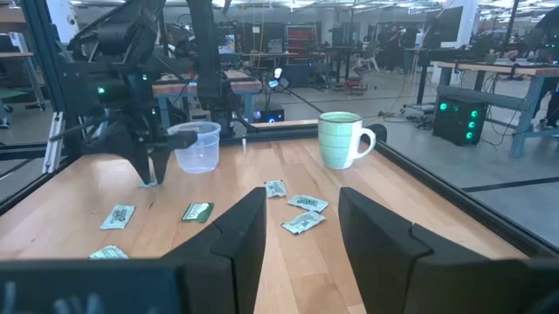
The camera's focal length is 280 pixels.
The spot at pixel x=141, y=43 appears at a camera distance of 45 centimetres.
From the look of it, the table at x=301, y=235 is 39 centimetres from the camera.
Relative to the camera, the spot at pixel x=482, y=188 sits at a depth of 234 centimetres.
